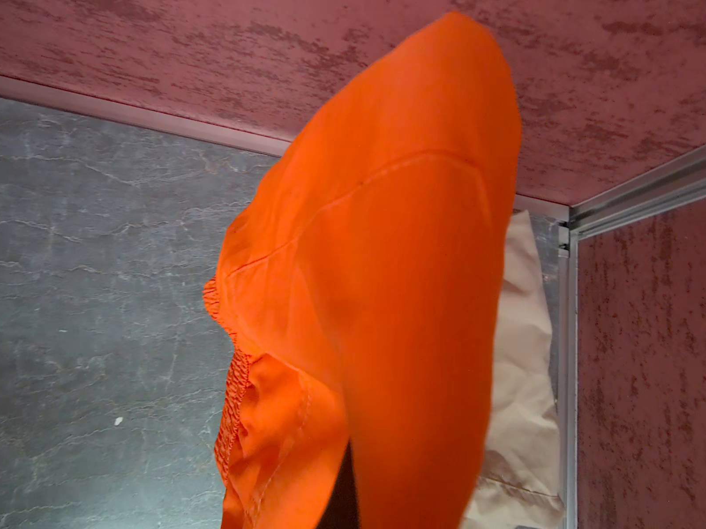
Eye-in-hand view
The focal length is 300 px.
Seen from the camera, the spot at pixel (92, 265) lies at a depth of 32 centimetres.
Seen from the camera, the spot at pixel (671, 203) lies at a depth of 29 centimetres.
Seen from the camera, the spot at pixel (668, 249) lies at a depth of 29 centimetres.
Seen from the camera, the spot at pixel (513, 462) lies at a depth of 28 centimetres.
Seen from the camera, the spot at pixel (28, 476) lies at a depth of 29 centimetres.
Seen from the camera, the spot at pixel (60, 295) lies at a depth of 31 centimetres.
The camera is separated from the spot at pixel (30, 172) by 33 centimetres.
